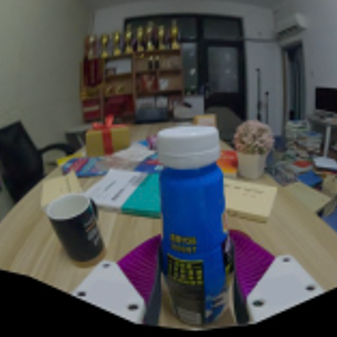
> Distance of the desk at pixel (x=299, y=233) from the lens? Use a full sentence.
Relative to the camera, the desk at pixel (x=299, y=233) sits at a depth of 0.28 metres.
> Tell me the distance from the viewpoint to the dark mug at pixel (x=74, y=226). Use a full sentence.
Looking through the camera, the dark mug at pixel (x=74, y=226) is about 0.23 metres away.
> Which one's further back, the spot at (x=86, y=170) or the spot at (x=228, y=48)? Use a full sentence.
Measured from the camera, the farther of the spot at (x=86, y=170) and the spot at (x=228, y=48) is the spot at (x=228, y=48).
